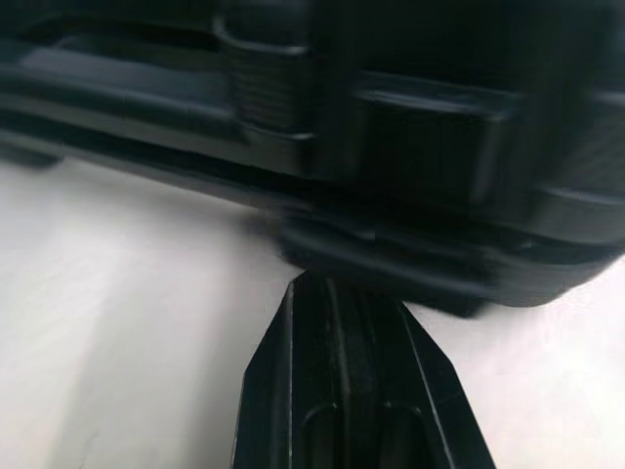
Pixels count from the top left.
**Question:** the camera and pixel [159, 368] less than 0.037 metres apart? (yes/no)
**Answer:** no

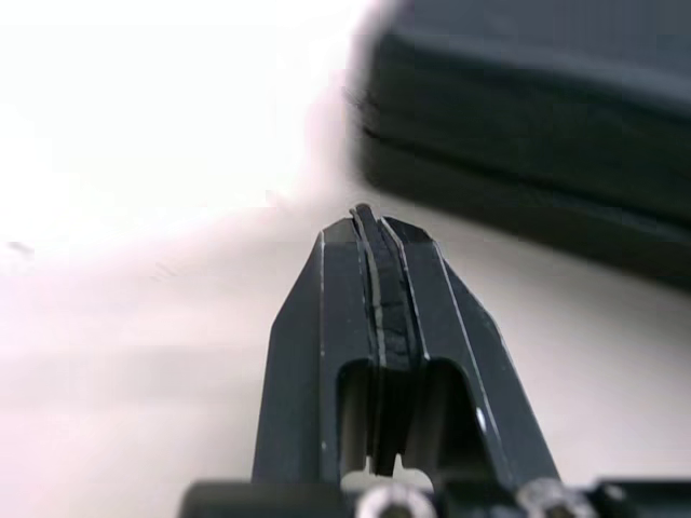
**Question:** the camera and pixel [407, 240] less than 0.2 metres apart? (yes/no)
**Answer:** yes

